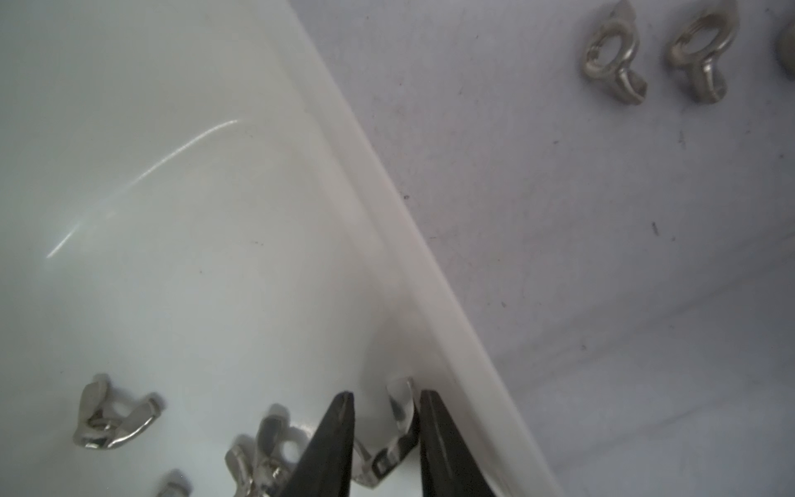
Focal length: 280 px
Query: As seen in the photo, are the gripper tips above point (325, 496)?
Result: yes
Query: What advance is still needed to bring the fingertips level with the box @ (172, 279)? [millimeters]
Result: ~34 mm
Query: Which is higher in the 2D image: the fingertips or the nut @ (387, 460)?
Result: the fingertips
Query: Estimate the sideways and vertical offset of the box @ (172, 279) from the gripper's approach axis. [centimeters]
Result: 9.1 cm to the left, 2.6 cm up
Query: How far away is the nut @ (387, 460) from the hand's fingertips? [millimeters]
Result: ~20 mm
